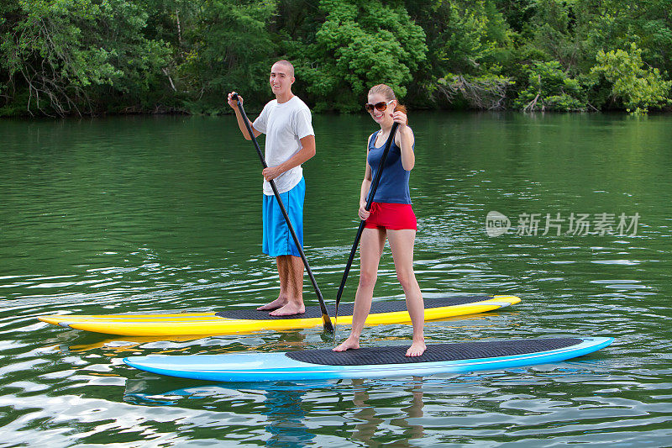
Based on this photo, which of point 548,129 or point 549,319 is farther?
point 548,129

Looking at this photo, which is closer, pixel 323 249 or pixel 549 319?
pixel 549 319

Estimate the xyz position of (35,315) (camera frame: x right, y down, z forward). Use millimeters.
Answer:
(-2699, 823, 13953)

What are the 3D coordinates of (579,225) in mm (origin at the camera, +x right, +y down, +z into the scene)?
(3507, 24, 22391)

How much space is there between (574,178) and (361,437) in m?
24.0

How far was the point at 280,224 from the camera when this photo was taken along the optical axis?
13531 mm

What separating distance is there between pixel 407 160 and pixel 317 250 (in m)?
8.94

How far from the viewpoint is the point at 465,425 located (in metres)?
9.25

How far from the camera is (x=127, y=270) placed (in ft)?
57.3

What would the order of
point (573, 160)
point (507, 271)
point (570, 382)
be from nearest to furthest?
point (570, 382), point (507, 271), point (573, 160)

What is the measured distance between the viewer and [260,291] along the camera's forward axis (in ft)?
51.9

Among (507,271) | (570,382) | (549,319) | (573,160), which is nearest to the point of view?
(570,382)

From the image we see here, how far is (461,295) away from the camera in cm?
1494

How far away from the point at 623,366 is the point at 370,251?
201 centimetres

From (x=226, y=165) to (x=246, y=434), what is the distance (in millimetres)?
29744

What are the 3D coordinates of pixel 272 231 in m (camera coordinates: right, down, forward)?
(-0.56, 0.07, 13.62)

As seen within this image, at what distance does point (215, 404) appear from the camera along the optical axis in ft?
33.1

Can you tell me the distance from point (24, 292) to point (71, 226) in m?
7.26

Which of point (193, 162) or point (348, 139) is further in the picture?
point (348, 139)

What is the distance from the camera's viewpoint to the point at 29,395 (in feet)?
33.9

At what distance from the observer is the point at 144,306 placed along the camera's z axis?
576 inches

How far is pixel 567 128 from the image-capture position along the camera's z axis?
6097cm

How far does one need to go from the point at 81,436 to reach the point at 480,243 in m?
11.8
